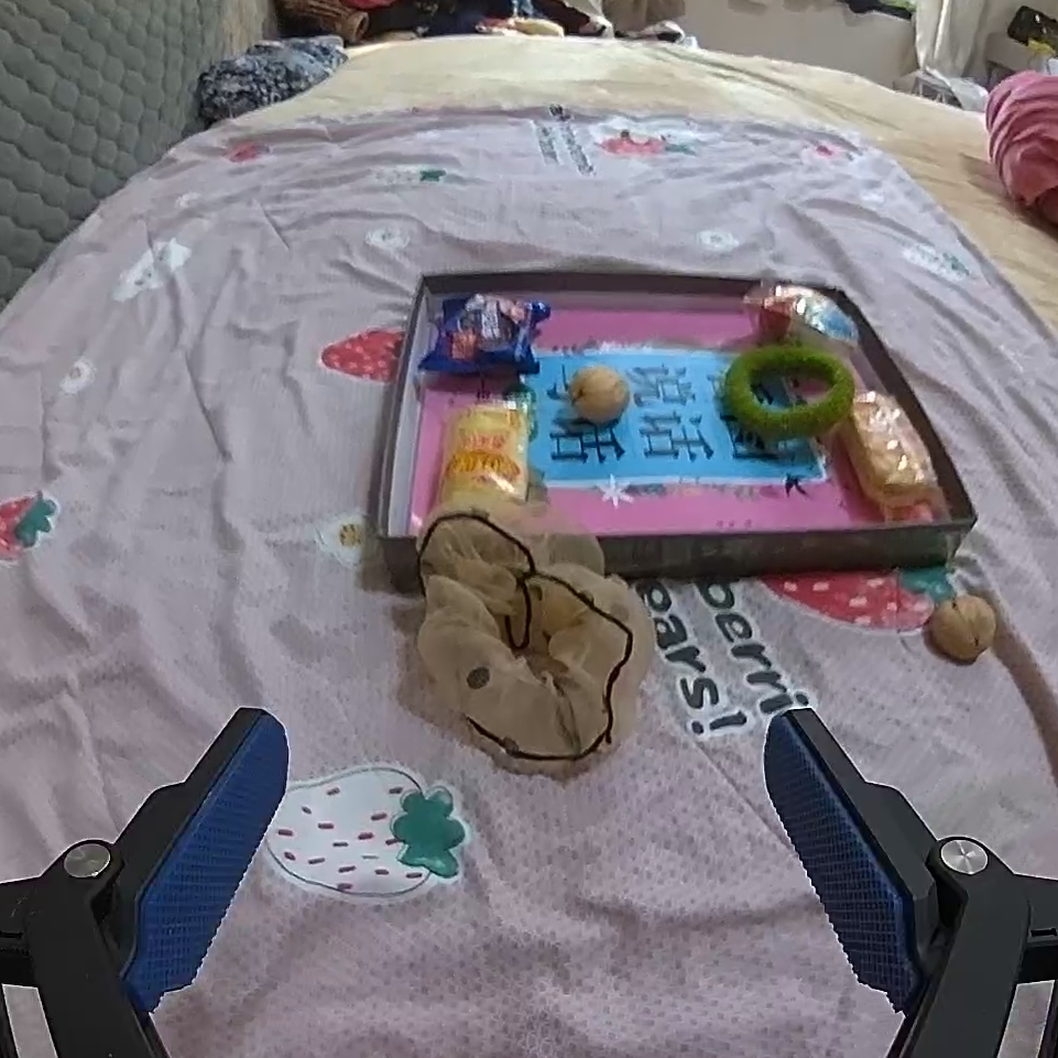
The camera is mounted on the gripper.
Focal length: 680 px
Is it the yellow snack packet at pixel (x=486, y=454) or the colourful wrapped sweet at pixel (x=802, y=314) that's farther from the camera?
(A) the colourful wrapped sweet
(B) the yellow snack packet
A

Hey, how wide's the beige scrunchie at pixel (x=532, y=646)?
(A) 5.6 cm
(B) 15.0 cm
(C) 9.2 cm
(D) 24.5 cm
C

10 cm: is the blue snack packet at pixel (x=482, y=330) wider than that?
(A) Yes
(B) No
B

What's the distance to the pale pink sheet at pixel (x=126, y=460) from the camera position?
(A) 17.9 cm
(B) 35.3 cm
B

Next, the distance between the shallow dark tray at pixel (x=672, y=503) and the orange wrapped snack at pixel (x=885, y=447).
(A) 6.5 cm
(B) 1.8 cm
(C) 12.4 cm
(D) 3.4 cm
C

